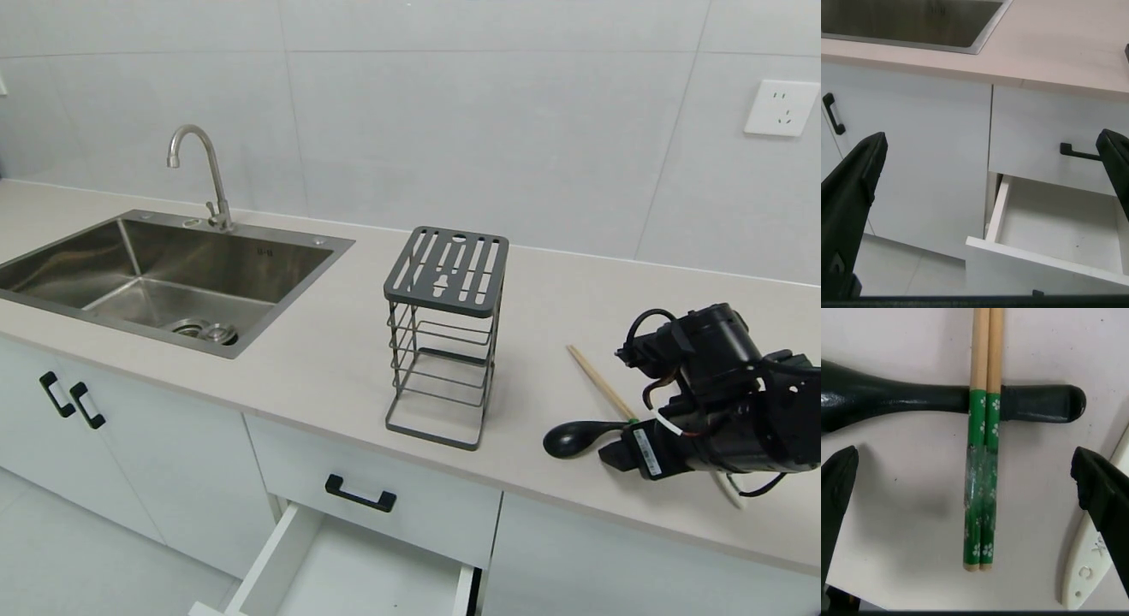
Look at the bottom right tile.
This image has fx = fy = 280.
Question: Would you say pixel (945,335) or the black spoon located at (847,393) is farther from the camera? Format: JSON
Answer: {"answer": "pixel (945,335)"}

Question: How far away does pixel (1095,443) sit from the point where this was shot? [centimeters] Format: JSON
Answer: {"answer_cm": 16.5}

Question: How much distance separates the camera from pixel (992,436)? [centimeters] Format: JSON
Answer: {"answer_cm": 12.1}

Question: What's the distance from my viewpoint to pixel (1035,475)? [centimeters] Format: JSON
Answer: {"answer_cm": 15.8}

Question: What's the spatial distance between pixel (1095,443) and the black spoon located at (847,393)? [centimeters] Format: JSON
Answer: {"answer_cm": 13.4}

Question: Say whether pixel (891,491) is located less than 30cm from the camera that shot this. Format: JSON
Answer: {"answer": true}

